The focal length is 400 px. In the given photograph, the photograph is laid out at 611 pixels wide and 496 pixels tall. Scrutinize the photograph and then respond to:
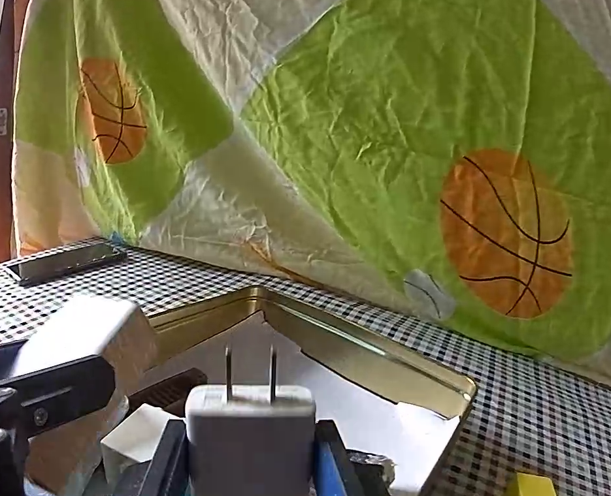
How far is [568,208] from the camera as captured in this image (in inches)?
13.08

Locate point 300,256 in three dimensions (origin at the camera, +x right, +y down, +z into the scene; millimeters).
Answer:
(-6, 10, 475)

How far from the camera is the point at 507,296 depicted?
371 millimetres

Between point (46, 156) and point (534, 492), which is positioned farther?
point (46, 156)

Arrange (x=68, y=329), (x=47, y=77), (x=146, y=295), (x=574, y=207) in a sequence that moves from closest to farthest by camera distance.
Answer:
(x=68, y=329)
(x=574, y=207)
(x=146, y=295)
(x=47, y=77)

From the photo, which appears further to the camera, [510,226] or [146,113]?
[146,113]

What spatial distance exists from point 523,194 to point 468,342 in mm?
171

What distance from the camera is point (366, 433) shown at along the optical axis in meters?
0.237

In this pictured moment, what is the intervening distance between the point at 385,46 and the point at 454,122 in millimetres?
100

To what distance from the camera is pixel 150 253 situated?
0.539 metres

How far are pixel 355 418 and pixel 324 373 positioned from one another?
51 mm

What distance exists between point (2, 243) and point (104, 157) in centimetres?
33.5

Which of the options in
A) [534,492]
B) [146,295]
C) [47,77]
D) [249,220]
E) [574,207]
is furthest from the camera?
[47,77]

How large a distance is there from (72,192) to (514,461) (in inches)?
26.49

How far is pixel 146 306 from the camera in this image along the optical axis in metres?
0.374

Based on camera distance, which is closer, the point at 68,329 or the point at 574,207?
the point at 68,329

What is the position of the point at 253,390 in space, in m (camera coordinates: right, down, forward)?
(-0.014, 0.041, 0.109)

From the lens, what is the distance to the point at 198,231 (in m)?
0.500

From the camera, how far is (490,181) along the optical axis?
1.175 ft

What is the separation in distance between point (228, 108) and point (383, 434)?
38.5 centimetres

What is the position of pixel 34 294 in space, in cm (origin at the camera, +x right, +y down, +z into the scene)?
(-28.9, 3.9, 36.0)

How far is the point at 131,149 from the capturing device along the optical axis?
49.8cm

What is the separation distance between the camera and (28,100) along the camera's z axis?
1.691 feet
